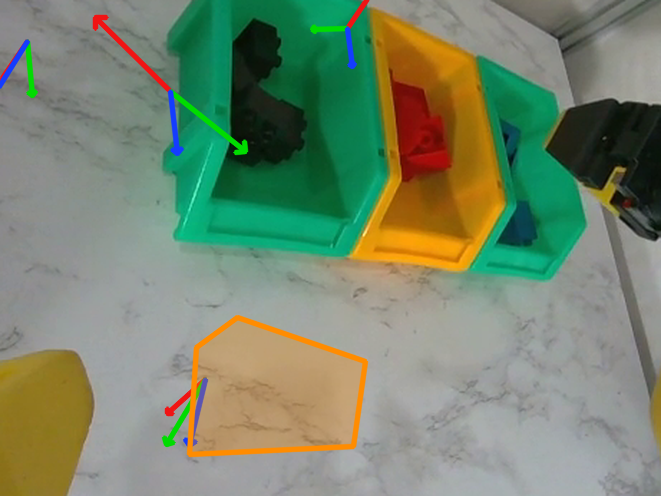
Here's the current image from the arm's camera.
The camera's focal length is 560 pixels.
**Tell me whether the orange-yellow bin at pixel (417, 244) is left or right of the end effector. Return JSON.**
{"answer": "right"}

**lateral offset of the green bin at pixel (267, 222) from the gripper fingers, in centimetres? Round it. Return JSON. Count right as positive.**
{"right_cm": -6}

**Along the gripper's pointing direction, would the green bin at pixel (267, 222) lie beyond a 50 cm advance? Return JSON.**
{"answer": false}

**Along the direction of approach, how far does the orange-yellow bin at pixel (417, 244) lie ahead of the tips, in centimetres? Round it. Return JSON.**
{"answer_cm": 28}

